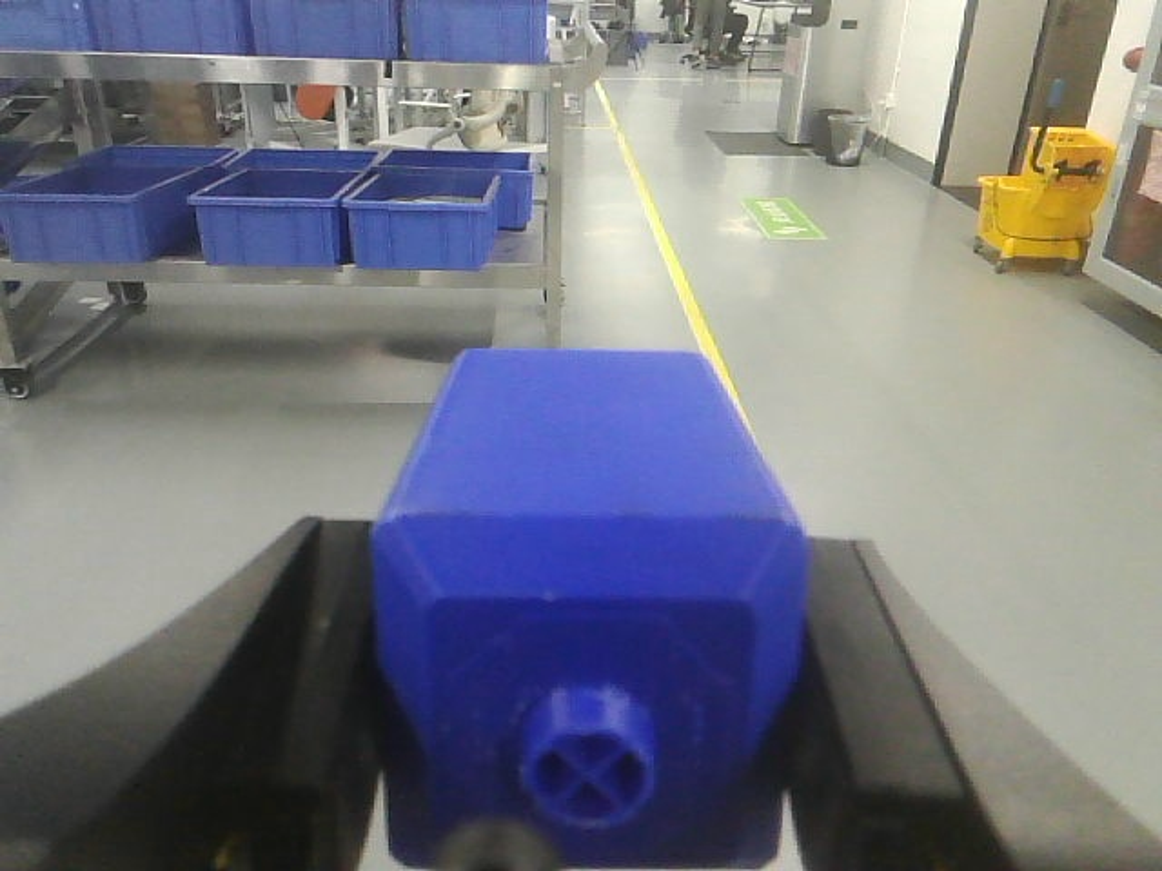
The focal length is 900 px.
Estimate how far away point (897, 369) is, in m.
2.66
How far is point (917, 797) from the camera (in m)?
0.07
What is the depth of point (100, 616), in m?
1.60
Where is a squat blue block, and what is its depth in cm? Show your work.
Position in the image: (583, 474)
Edges: (374, 607), (805, 607)
Apparent span = 805 − 374 = 431 px
Real span ≈ 4.2 cm
Depth = focal length × real span ÷ apparent span = 900 × 4.2 ÷ 431 = 8.8 cm
